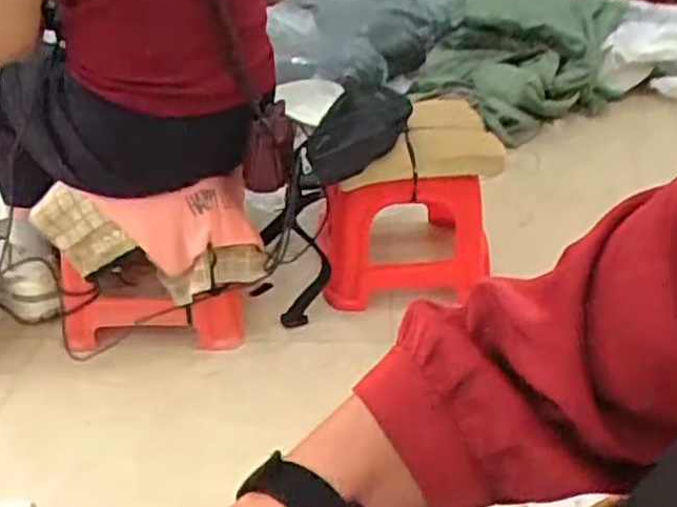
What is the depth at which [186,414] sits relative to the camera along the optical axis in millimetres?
1205

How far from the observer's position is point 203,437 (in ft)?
3.931

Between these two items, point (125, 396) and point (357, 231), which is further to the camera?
point (357, 231)

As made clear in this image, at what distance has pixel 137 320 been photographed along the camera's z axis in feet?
4.042

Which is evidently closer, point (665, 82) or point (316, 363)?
point (316, 363)

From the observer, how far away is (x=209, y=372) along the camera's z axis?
123.3 cm

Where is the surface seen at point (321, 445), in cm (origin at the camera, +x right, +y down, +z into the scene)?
(-0.9, 9.8, 38.6)

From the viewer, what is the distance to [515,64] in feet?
6.857

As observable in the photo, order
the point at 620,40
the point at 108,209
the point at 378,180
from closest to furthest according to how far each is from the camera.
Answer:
the point at 108,209 → the point at 378,180 → the point at 620,40

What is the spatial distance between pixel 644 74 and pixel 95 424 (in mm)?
1830

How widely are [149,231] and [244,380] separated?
0.292 meters

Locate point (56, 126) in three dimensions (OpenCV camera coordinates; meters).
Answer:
(-0.433, -0.194, 1.155)

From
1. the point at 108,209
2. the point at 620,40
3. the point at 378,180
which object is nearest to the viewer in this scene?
the point at 108,209

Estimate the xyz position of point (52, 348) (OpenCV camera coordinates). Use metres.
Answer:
(-0.475, 0.158, 1.250)

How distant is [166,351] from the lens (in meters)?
1.236

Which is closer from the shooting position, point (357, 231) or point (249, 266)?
point (249, 266)

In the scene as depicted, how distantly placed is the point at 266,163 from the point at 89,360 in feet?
1.412

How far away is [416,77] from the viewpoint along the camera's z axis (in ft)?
7.060

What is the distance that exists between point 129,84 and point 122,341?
432 millimetres

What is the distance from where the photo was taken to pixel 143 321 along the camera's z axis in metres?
1.229

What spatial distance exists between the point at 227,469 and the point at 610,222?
965 mm

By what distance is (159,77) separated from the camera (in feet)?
3.320

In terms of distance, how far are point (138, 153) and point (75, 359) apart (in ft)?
1.171
